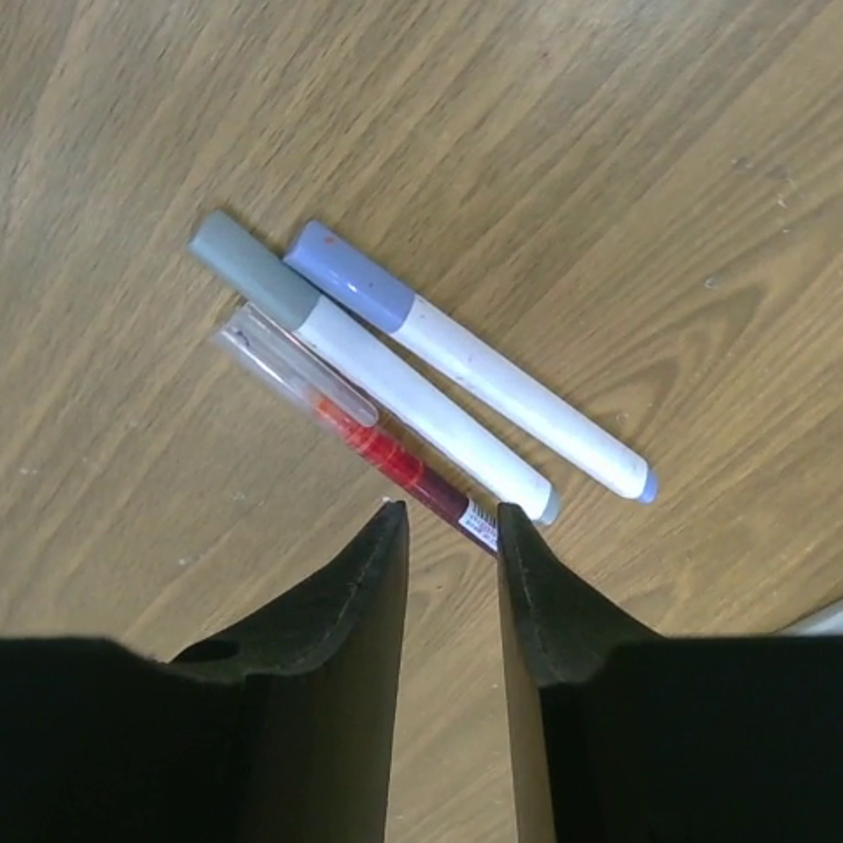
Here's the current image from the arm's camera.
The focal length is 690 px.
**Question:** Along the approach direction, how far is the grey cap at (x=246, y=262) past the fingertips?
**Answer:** 4.8 cm

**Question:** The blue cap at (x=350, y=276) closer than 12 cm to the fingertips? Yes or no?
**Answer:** yes

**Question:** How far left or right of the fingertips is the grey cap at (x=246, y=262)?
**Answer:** left by 4.6 cm

